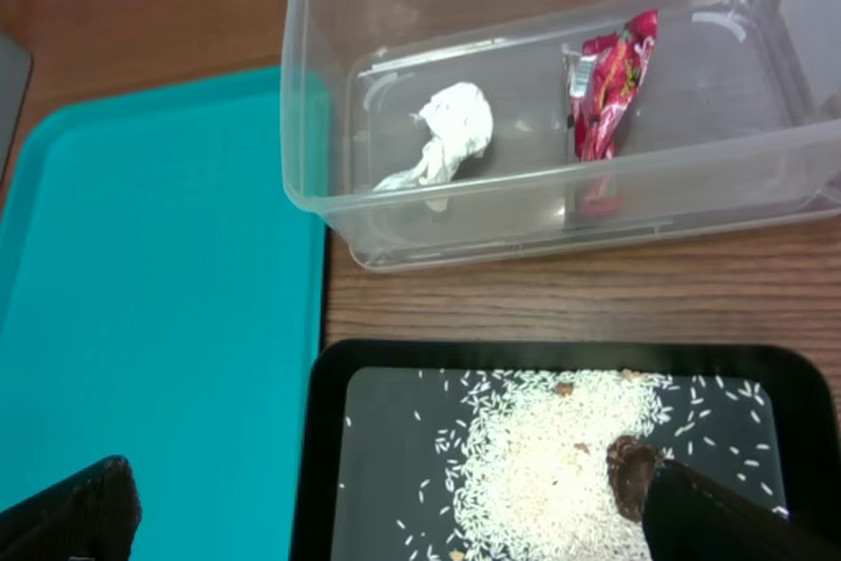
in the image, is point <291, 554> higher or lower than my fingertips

lower

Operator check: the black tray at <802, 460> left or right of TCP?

right

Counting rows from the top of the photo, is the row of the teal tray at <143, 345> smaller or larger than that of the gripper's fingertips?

smaller

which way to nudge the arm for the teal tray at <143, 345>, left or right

left

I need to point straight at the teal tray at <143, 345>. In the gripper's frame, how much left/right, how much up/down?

left by 18.9 cm / down by 13.4 cm

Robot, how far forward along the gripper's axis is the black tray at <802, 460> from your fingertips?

roughly 14.0 cm

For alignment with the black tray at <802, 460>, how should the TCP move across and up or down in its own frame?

right by 21.2 cm / down by 12.0 cm

